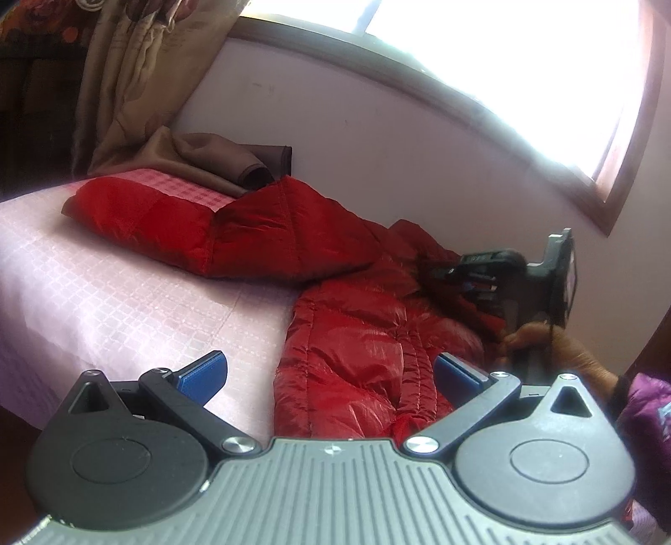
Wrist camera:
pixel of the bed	x=105, y=285
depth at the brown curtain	51 centimetres
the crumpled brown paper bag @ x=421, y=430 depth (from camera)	Not in this picture
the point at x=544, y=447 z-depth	5 centimetres
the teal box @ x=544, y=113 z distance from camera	Not visible
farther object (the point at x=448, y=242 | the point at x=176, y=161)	The point at x=448, y=242
